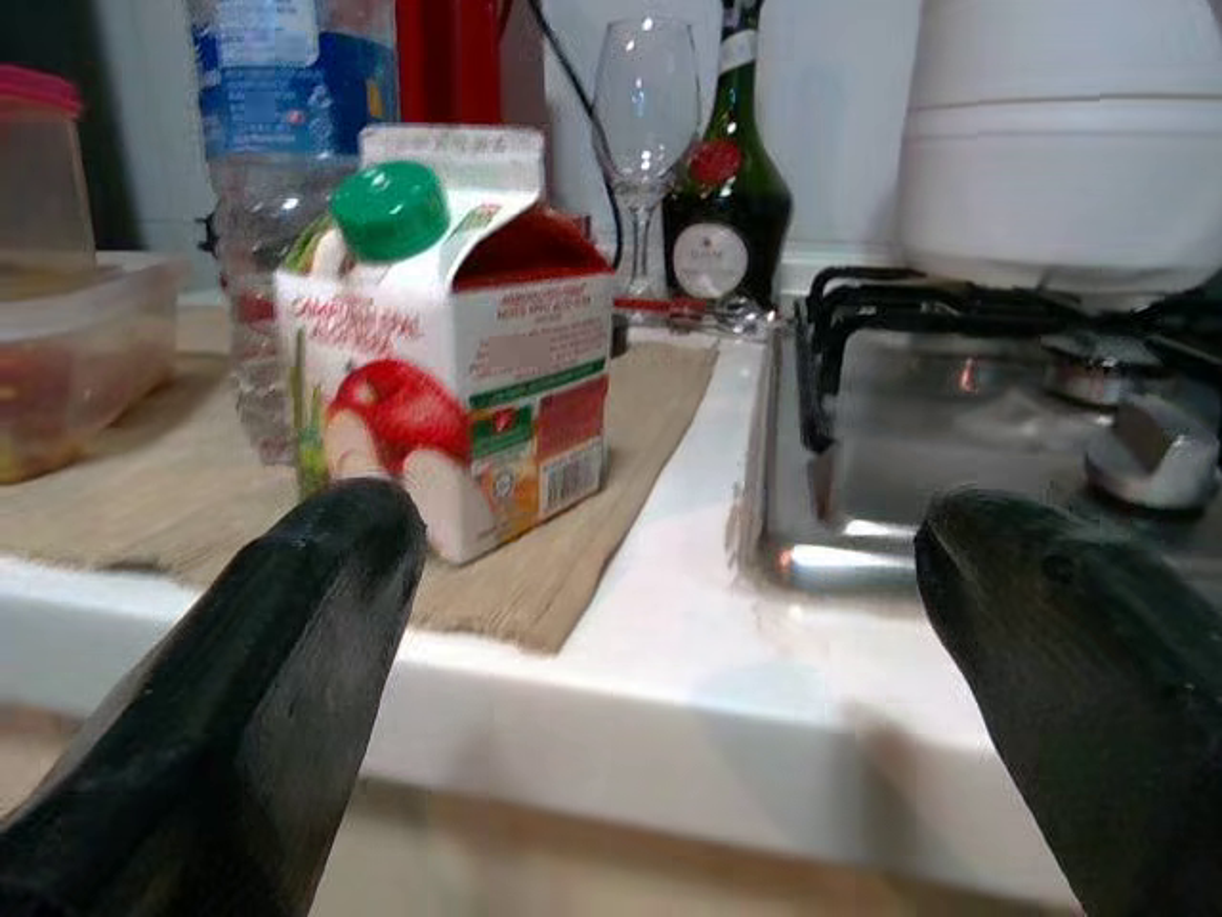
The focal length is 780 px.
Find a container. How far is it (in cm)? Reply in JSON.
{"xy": [44, 199], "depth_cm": 25.0}
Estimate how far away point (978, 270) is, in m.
0.438
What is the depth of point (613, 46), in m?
0.515
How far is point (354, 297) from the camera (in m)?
0.193
